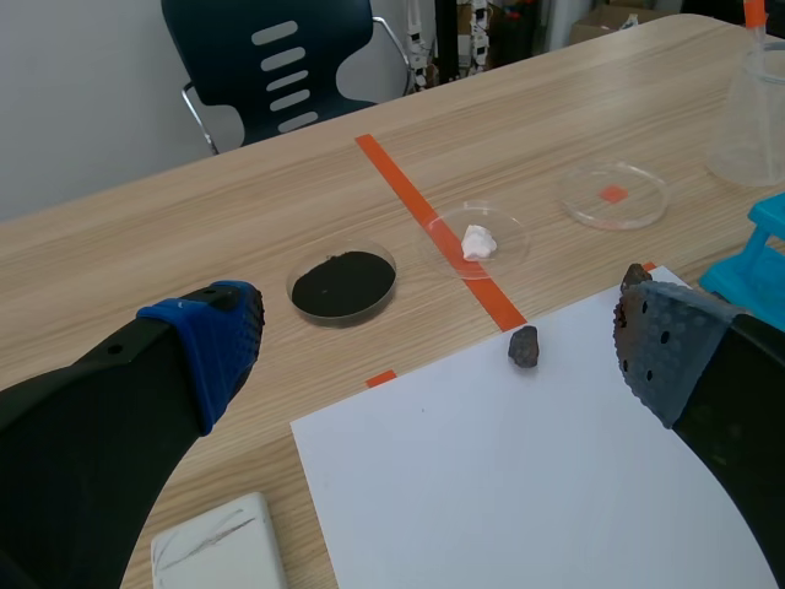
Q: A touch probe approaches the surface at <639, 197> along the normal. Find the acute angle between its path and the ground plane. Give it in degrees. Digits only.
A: 89
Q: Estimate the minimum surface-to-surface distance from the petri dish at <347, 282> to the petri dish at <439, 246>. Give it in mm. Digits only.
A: 26
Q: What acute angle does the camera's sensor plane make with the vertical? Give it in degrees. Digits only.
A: 46
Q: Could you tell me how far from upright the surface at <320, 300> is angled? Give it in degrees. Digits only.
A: 87
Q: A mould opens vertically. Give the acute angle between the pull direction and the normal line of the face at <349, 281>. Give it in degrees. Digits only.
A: 3
